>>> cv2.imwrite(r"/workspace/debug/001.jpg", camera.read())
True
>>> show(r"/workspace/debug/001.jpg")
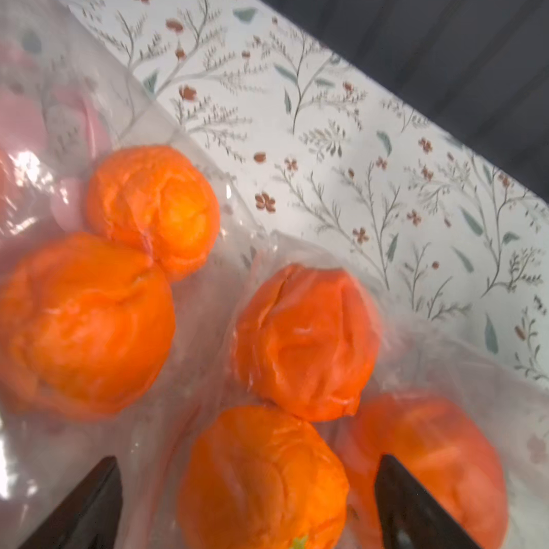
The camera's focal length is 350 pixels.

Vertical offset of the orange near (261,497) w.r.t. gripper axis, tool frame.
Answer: down 3.5 cm
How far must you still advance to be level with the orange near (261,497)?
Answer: 1.6 cm
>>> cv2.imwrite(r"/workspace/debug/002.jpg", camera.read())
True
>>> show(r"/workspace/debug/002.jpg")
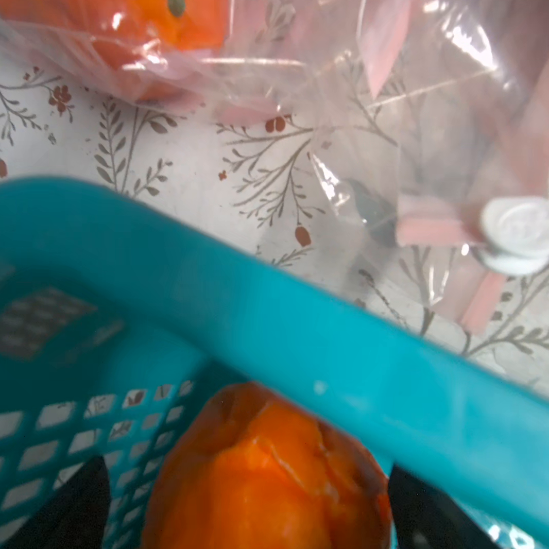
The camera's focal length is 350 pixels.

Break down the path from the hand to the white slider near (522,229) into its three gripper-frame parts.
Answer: right 6.1 cm, up 6.2 cm, forward 1.0 cm
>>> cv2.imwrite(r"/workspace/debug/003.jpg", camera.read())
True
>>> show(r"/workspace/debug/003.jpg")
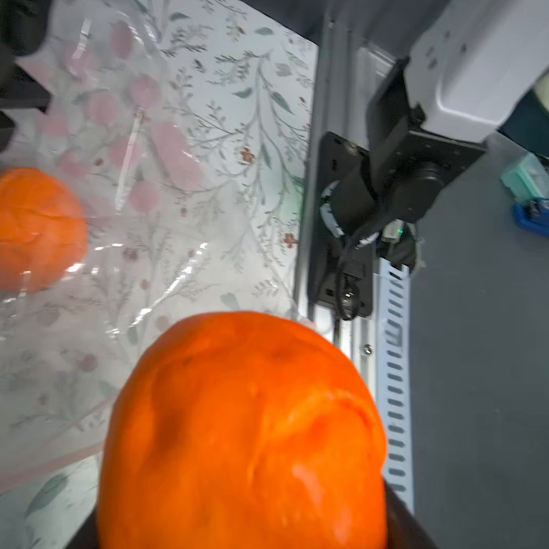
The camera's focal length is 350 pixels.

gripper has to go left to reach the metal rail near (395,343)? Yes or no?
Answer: no
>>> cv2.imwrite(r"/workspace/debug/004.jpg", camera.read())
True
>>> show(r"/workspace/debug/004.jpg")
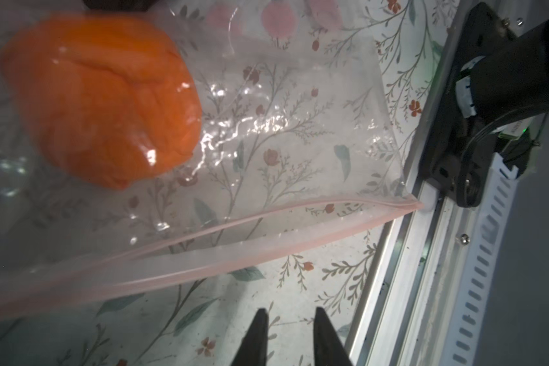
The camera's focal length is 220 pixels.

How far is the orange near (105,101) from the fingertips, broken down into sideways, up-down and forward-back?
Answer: left 6.9 cm, up 8.0 cm, forward 2.6 cm
